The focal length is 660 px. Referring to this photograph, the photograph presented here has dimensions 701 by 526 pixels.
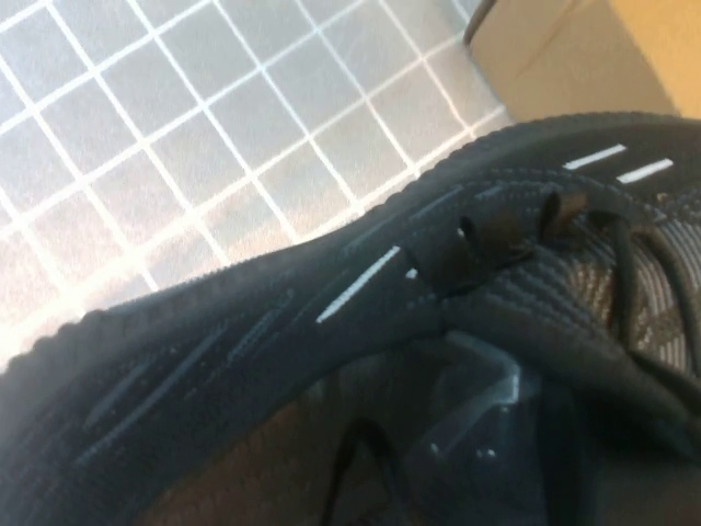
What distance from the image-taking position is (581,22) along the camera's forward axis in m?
0.274

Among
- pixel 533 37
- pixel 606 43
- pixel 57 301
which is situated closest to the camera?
pixel 606 43

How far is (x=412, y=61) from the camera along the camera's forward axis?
381 millimetres

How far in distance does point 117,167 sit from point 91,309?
0.260 feet

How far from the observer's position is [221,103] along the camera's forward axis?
1.223ft

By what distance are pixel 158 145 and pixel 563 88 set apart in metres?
0.214

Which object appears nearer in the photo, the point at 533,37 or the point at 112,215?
the point at 533,37

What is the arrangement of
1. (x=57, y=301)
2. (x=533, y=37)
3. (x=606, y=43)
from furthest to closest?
1. (x=57, y=301)
2. (x=533, y=37)
3. (x=606, y=43)

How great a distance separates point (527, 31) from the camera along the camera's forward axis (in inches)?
12.38

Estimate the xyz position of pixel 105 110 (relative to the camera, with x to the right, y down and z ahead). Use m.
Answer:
(-0.130, -0.089, 0.368)

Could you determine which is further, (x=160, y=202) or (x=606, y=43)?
(x=160, y=202)

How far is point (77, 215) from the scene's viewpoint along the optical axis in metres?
0.361

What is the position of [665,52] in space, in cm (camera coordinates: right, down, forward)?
(18.0, -12.1, 36.9)

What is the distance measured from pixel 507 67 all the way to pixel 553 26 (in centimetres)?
6.0

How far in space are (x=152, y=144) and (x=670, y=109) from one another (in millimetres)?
257

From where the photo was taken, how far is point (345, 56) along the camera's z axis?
0.379 metres

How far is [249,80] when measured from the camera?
375 millimetres

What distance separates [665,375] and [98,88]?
1.141 ft

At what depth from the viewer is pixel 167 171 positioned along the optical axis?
0.367 metres

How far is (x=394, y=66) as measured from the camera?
0.381m

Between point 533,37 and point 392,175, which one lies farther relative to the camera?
point 392,175

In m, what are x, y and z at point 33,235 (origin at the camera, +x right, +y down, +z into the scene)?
(-0.166, -0.019, 0.359)

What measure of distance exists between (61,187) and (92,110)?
0.046 meters
